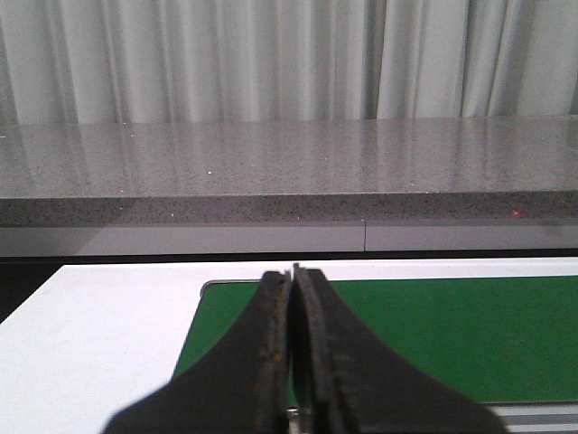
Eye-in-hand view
> Could you estimate how far the point at (51, 37) is from the camera? Roughly is fine. Write numbers in words.
one hundred ten centimetres
> Can you tell how far the point at (74, 50) is from the camera? Roughly is fine. Write numbers in words.
one hundred ten centimetres
> Say the depth of the point at (109, 103). Roughly is fine. Write numbers in words.
one hundred fifteen centimetres
> What depth does the camera see the point at (250, 363) at? Roughly is fine. Write numbers in words.
seven centimetres
> Can you tell me whether the point at (409, 109) or the point at (18, 246) is closer to the camera?
the point at (18, 246)
> Estimate how far from the lens the point at (163, 82) is. Roughly is fine. Write numbers in words.
one hundred fourteen centimetres
> How distant is the point at (409, 109) from the point at (163, 82)? Roughly is fine. Write numbers in words.
sixty-four centimetres
